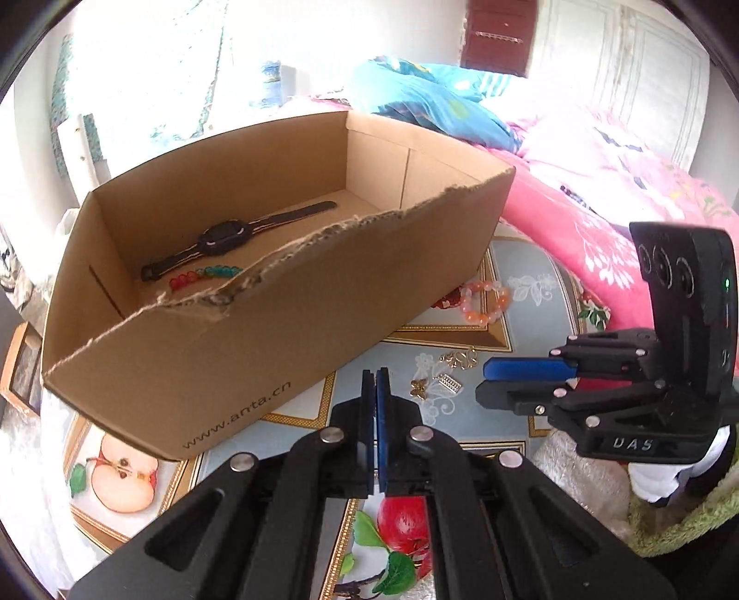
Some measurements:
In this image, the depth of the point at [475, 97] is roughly 0.565 m.
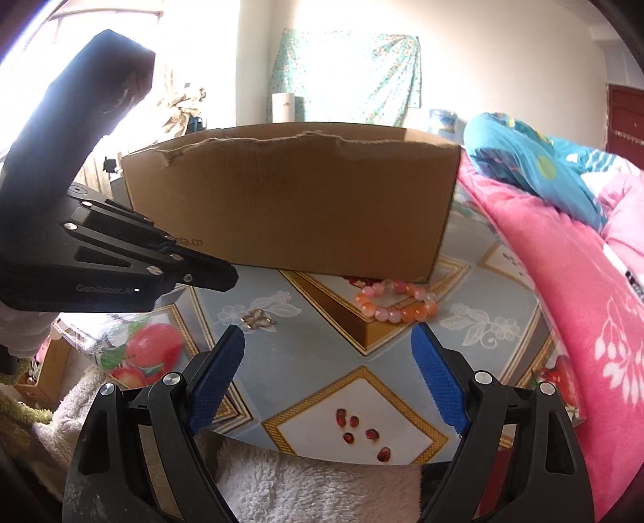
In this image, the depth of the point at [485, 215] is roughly 0.299 m.
